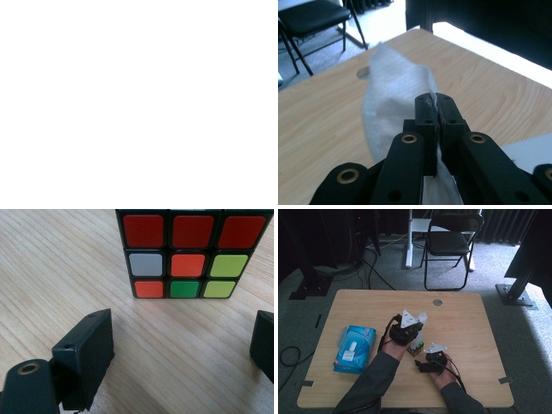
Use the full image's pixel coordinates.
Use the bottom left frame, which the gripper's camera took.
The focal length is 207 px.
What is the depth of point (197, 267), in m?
0.096
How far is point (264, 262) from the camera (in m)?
0.132
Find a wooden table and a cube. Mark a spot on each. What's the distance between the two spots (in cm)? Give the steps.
Wooden table: pixel (32, 272), depth ≈ 12.9 cm
Cube: pixel (193, 250), depth ≈ 8.6 cm
Difference in the image plane ≈ 9.5 cm
Depth difference = 12.9 − 8.6 = 4.3 cm
Total distance = √(difference in the image plane² + depth difference²) = √(9.5² + 4.3²) = 10.4 cm
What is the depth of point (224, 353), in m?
0.103
